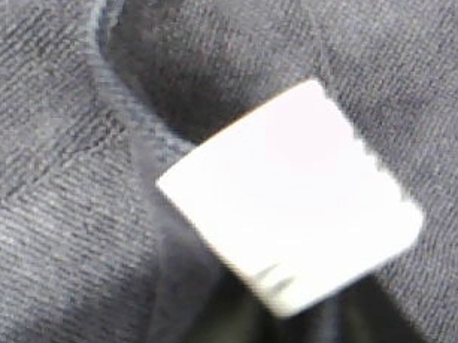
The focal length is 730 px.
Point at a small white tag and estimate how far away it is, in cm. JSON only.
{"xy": [284, 193], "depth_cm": 9.6}
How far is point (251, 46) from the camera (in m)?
0.143
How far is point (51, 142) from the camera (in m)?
0.137
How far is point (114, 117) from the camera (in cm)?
13.8
